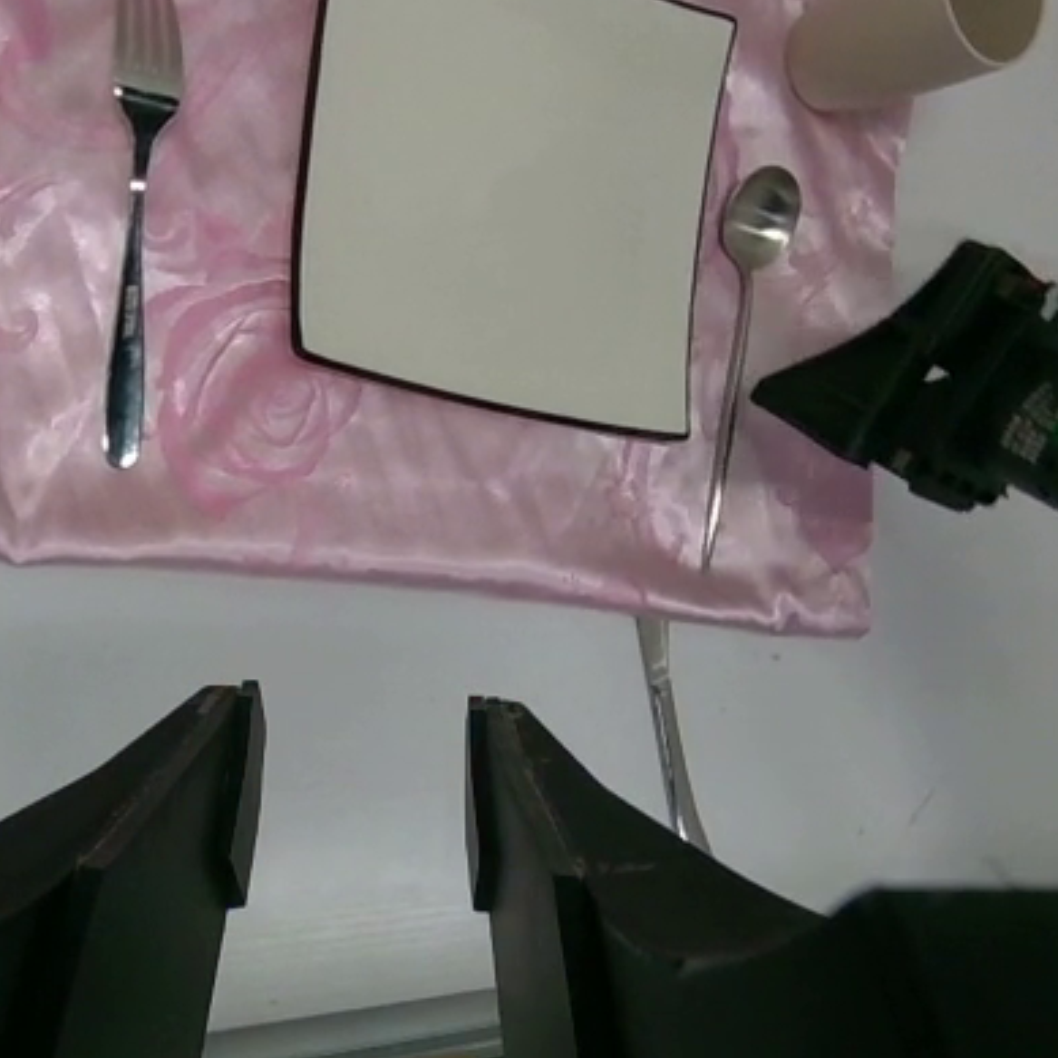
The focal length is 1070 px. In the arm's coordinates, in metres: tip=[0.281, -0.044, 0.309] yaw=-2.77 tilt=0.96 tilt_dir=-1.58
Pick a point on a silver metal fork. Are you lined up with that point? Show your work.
Silver metal fork: pixel (148, 31)
Spot straight below the gripper: (26, 626)
Offset right in the picture ≈ 0.043 m
Offset up in the picture ≈ 0.233 m
Picture right, in the arm's axes = (cos(yaw), sin(yaw)) = (cos(-2.77), sin(-2.77)) = (-0.932, -0.363)
Picture up, in the arm's axes = (-sin(yaw), cos(yaw)) = (0.363, -0.932)
Move = offset right · picture right + offset up · picture up = 0.043 · (-0.932, -0.363) + 0.233 · (0.363, -0.932) = (0.045, -0.233) m
Goal = tip + move = (0.281, -0.044) + (0.045, -0.233) = (0.326, -0.277) m
Distance to move = √(0.045² + (-0.233)²) = 0.237 m
Lined up (within 0.02 m)? 0.237 ≥ 0.02, so no
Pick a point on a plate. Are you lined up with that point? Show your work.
Plate: pixel (512, 104)
Spot straight below the gripper: (26, 626)
Offset right in the picture ≈ 0.207 m
Offset up in the picture ≈ 0.235 m
Picture right, in the arm's axes = (cos(yaw), sin(yaw)) = (cos(-2.77), sin(-2.77)) = (-0.932, -0.363)
Picture up, in the arm's axes = (-sin(yaw), cos(yaw)) = (0.363, -0.932)
Move = offset right · picture right + offset up · picture up = 0.207 · (-0.932, -0.363) + 0.235 · (0.363, -0.932) = (-0.108, -0.294) m
Goal = tip + move = (0.281, -0.044) + (-0.108, -0.294) = (0.173, -0.338) m
Distance to move = √((-0.108)² + (-0.294)²) = 0.313 m
Lined up (within 0.02 m)? 0.313 ≥ 0.02, so no
